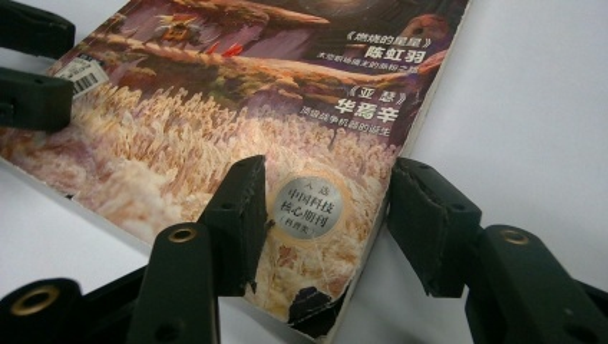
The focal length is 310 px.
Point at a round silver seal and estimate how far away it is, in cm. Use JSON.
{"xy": [309, 204], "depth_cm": 9.4}
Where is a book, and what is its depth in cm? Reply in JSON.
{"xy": [218, 82], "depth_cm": 13.5}
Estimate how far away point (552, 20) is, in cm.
15.2
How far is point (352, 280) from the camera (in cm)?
9.3
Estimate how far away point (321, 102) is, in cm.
11.6
